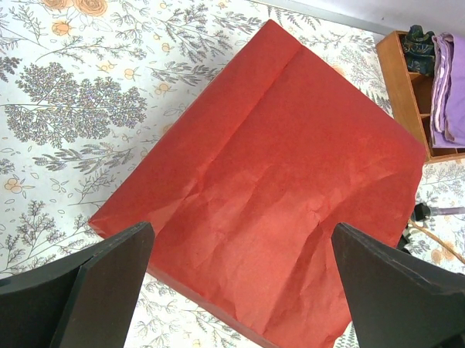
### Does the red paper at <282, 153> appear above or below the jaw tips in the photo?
Above.

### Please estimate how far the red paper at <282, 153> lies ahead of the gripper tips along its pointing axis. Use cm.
14 cm.

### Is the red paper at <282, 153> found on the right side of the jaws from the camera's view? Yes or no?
Yes.

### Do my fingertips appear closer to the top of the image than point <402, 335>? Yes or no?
Yes.

